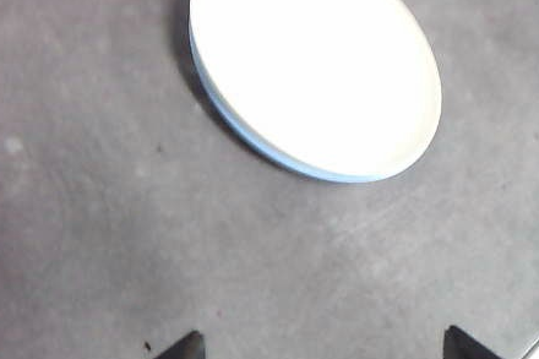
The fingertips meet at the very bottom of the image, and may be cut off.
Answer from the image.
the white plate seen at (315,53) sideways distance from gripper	Left by 10 mm.
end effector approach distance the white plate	359 mm.
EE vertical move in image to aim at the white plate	Up.
